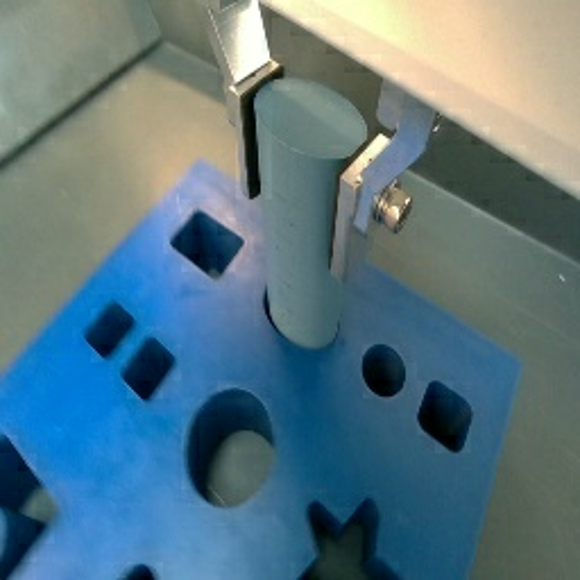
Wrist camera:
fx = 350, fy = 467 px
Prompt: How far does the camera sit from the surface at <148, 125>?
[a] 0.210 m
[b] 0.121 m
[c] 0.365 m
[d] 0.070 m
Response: c

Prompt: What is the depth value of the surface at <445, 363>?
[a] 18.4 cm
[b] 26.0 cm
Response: a

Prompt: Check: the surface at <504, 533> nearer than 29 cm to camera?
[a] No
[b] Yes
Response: b

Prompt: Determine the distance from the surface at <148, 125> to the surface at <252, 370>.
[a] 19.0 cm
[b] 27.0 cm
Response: b

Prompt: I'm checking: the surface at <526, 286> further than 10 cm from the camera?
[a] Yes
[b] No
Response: a

